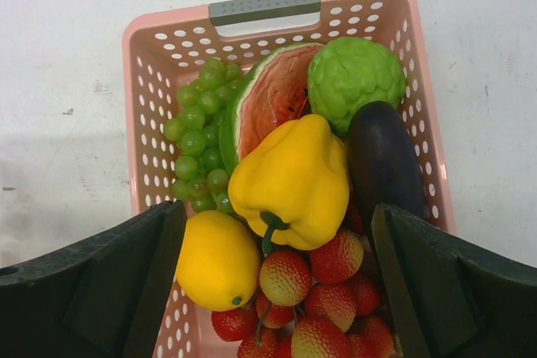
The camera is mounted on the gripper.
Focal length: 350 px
**Question:** What's the spacing between the jaw tips and the yellow round fruit? I need it in centimeters.
**Answer:** Around 10.3cm, I'd say.

**Question:** Does the extended centerline of the gripper come within 4cm of the basket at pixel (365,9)? True or false?
**Answer:** False

**Question:** Determine whether the gripper is lined up with the pepper to a tolerance of 1.9cm. True or false?
**Answer:** False

**Question:** By how much should the gripper move forward to bring its tips level with the basket? I need it in centimeters.
**Answer:** Roughly 17.3cm.

